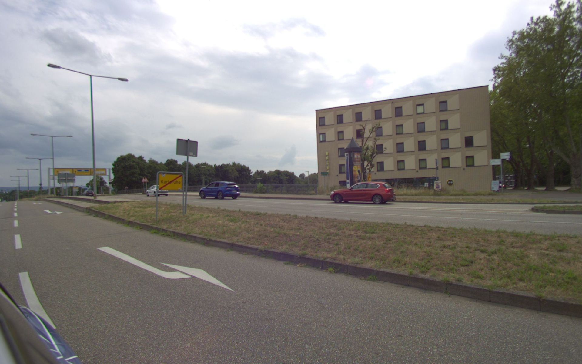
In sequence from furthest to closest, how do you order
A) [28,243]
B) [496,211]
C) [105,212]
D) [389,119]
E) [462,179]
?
[389,119], [462,179], [105,212], [496,211], [28,243]

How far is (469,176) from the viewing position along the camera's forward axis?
143ft

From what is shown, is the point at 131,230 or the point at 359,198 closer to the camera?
the point at 131,230

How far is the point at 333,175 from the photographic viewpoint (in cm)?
5165

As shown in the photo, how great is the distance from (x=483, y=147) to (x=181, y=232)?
46526 mm

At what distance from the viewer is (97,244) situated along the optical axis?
25.7 ft

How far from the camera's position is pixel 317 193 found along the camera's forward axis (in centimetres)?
3152

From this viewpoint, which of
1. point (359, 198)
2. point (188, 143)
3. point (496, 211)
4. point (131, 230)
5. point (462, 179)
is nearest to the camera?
point (131, 230)

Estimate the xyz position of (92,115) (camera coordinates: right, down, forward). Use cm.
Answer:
(-1601, -523, 2496)

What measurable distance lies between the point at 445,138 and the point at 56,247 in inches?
1896

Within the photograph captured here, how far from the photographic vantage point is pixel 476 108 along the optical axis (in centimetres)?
4328

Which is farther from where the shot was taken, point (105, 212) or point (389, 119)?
point (389, 119)

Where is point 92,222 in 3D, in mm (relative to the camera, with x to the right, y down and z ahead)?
(-8191, 1716, 12778)

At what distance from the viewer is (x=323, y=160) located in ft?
172

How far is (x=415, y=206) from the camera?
1756 centimetres

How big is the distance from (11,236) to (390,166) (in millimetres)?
46145

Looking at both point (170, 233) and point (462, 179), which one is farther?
point (462, 179)

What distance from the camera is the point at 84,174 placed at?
7459 centimetres

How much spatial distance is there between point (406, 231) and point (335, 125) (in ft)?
152

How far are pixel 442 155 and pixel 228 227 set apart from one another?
1742 inches

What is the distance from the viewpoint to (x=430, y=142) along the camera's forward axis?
4567 cm

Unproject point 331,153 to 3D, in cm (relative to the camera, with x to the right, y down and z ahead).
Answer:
(765, -449, 5187)

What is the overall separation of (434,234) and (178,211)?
1037 centimetres
